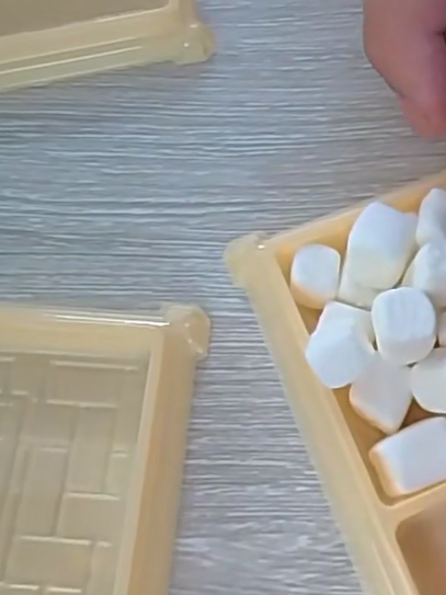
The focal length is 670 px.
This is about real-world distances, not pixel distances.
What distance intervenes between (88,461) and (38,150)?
2.99 inches

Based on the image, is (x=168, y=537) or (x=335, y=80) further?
(x=335, y=80)

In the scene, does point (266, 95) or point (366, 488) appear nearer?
point (366, 488)

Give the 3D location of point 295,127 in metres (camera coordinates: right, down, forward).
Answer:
(0.018, -0.043, 0.166)

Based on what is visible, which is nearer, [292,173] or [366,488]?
[366,488]

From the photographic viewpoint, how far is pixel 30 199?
16.6 cm

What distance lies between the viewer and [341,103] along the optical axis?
0.167m

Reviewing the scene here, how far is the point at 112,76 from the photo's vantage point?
175 mm

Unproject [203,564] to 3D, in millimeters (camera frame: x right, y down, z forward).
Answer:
(-3, 50, 139)

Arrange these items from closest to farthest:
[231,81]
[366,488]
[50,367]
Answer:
[366,488] → [50,367] → [231,81]

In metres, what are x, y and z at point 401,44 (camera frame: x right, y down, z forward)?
(0.034, -0.049, 0.122)

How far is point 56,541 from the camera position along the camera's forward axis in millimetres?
142

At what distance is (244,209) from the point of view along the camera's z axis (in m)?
0.160

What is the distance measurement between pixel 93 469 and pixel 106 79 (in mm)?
96

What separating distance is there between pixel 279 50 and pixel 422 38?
0.197 ft

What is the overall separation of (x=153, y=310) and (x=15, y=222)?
0.134 feet

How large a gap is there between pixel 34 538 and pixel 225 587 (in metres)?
0.038

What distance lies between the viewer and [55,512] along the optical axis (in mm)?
144

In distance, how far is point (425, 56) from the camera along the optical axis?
0.402ft

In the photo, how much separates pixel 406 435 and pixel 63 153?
0.104 meters

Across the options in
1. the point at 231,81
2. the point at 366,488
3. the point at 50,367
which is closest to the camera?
the point at 366,488

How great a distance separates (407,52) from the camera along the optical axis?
0.123 meters

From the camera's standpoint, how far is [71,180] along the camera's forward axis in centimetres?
16.7
